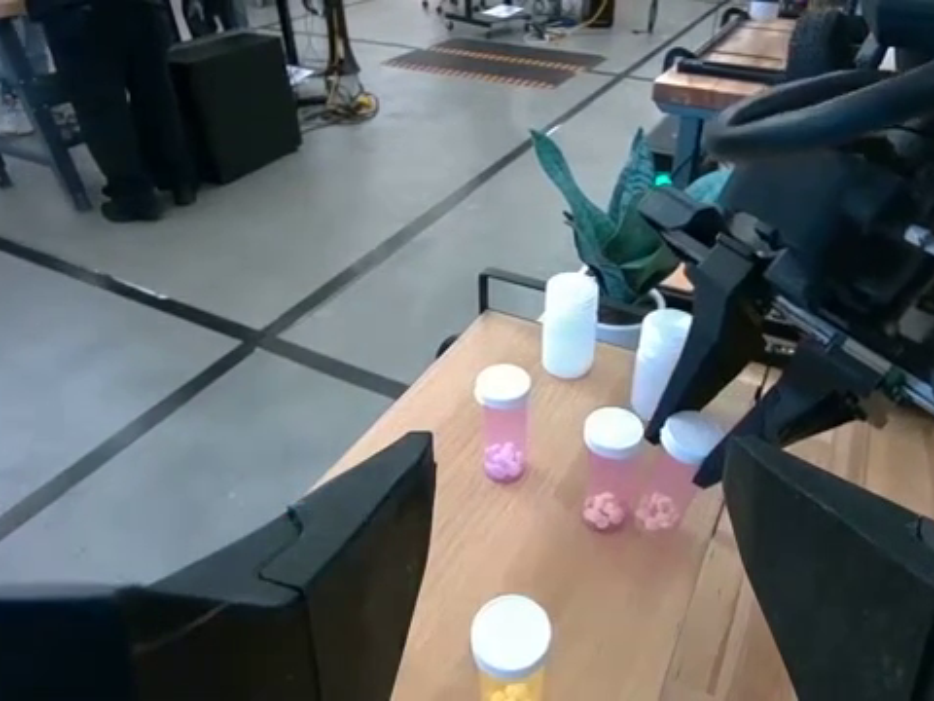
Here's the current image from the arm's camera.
Prompt: I'd like to know the width of the white ribbed cap at 693,435. Give it in cm. A rough figure will do.
Response: My estimate is 2 centimeters.

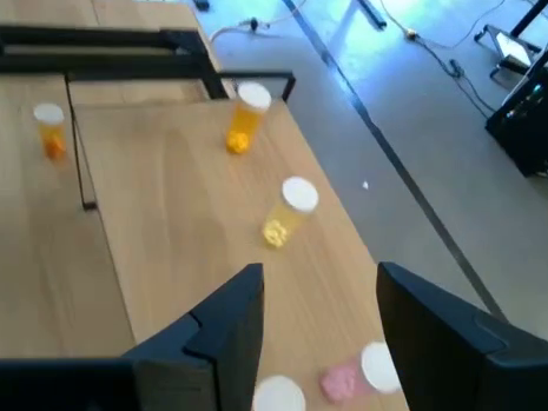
Prompt: I'd like to know the width of the white cap at 299,192. Give it in cm. A rough figure will do.
Response: My estimate is 3 centimeters.

